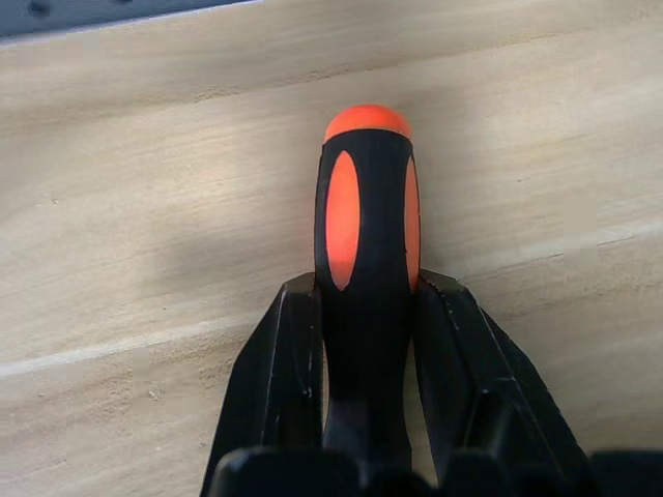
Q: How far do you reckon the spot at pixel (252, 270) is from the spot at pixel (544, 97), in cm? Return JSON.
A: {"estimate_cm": 10.5}
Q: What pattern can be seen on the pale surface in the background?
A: Wood grain
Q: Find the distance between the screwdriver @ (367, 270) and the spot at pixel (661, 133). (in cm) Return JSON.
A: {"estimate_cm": 10.6}
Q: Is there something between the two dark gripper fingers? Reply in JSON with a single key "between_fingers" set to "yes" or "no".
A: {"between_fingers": "yes"}
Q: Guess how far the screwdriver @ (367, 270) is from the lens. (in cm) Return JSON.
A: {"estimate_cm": 8.8}
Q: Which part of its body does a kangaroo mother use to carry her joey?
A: Her pouch
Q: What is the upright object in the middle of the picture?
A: It is a tool handle with a grip, like the handle of a screwdriver.
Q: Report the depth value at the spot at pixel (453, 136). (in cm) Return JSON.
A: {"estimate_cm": 12.3}
